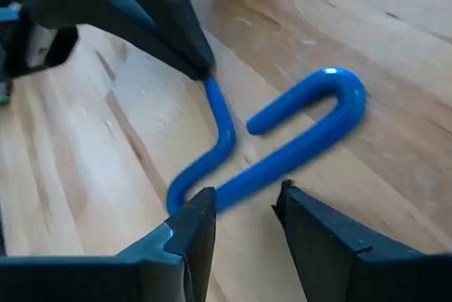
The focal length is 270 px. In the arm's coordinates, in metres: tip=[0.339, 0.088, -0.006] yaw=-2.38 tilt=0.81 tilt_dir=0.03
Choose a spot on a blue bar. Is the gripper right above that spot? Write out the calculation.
Blue bar: at (295, 153)
Spot straight below the gripper: (263, 198)
Offset right in the picture ≈ 0.016 m
Offset up in the picture ≈ 0.018 m
Picture right, in the arm's axes = (cos(yaw), sin(yaw)) = (cos(-2.38), sin(-2.38)) = (-0.724, -0.690)
Picture up, in the arm's axes = (-sin(yaw), cos(yaw)) = (0.690, -0.724)
Move = offset right · picture right + offset up · picture up = 0.016 · (-0.724, -0.690) + 0.018 · (0.690, -0.724) = (0.001, -0.024) m
Target = tip + move = (0.339, 0.088) + (0.001, -0.024) = (0.340, 0.064) m
Length of the move = √(0.001² + (-0.024)²) = 0.024 m
Lined up (within 0.02 m)? 0.024 ≥ 0.02, so no
